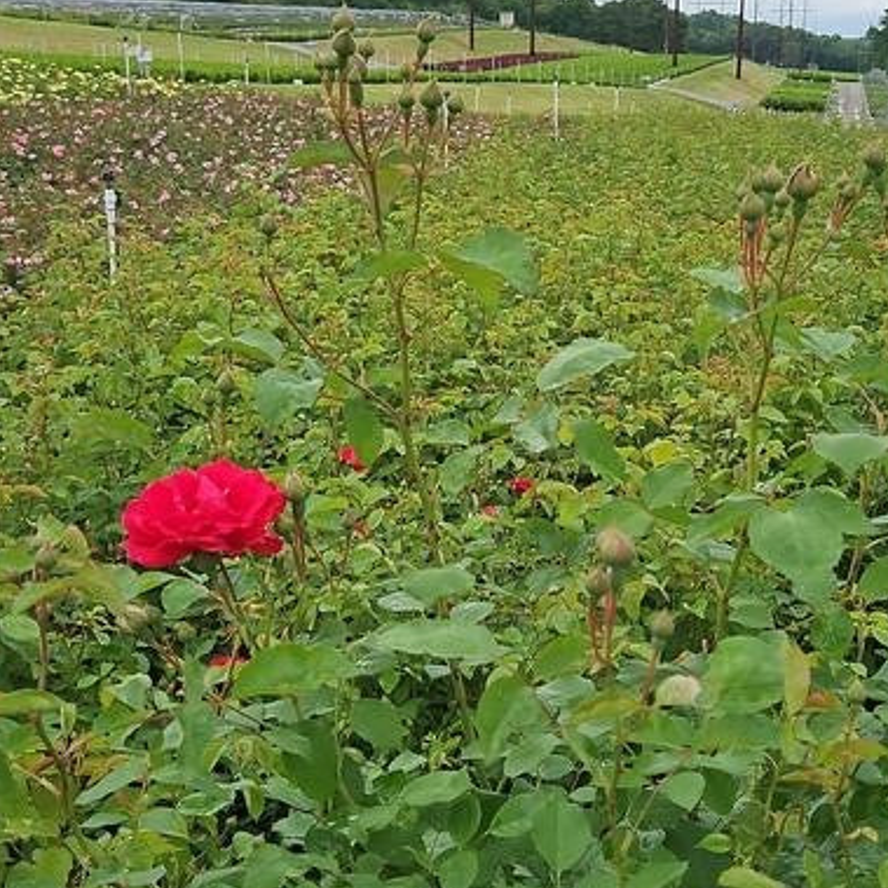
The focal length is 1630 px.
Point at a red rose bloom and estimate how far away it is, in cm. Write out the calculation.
Position in the image: (202, 514)
Edge pixels: (125, 528), (287, 500)
Span in pixels = √((287 − 125)² + (528 − 500)²) = 164 px
True span ≈ 9.2 cm
Depth = focal length × true span ÷ span in pixels = 1630 × 9.2 ÷ 164 = 91.4 cm
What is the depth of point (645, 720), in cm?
77.9
